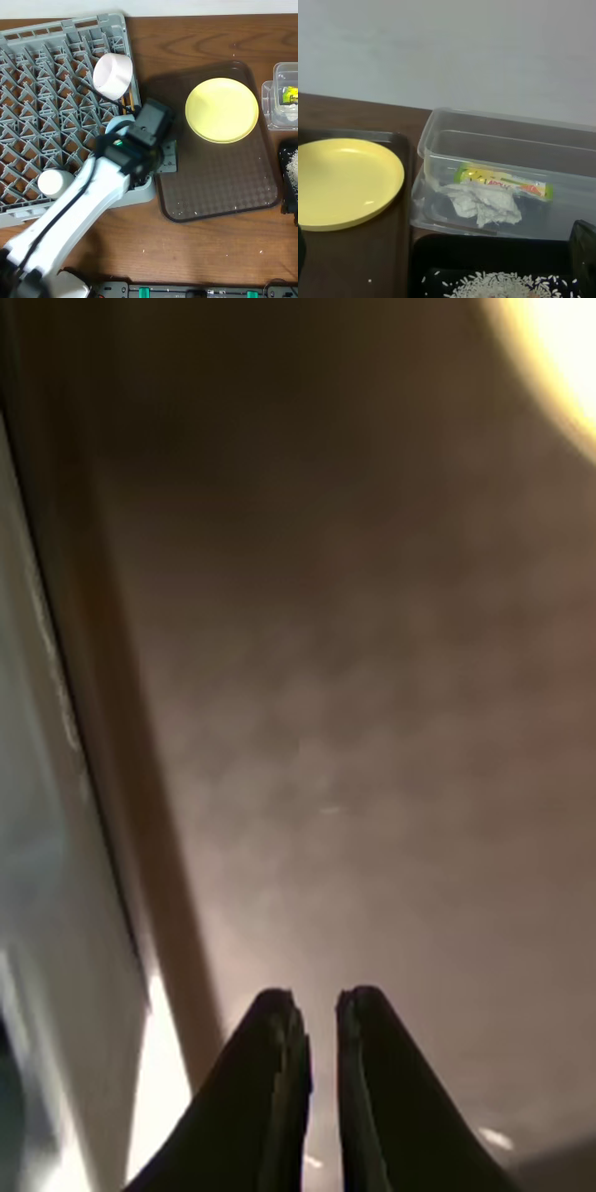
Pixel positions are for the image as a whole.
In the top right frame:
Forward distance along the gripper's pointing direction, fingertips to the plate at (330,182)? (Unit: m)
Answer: 0.243 meters
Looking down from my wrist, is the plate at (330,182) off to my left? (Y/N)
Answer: Y
